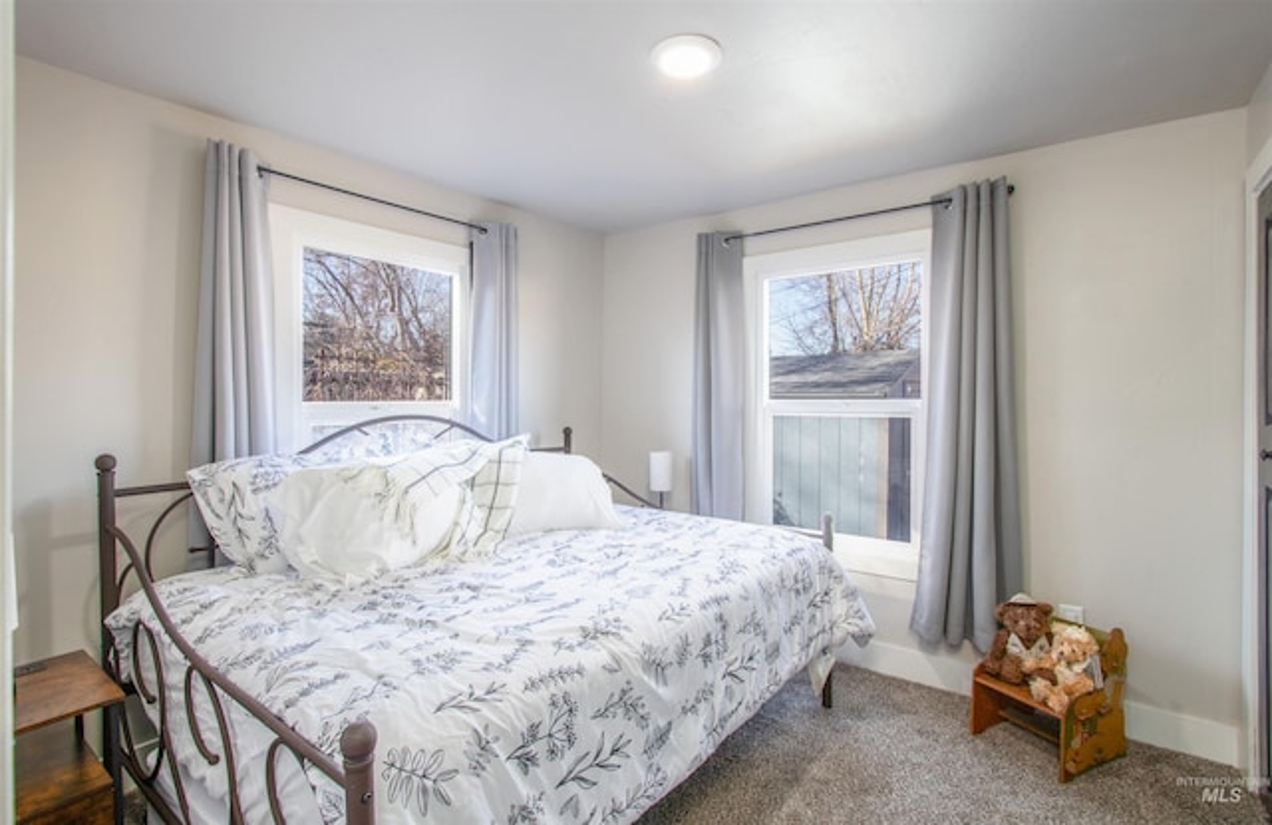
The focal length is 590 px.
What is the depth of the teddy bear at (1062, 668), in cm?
224.0
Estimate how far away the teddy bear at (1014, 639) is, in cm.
240.8
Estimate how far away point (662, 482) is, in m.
3.486
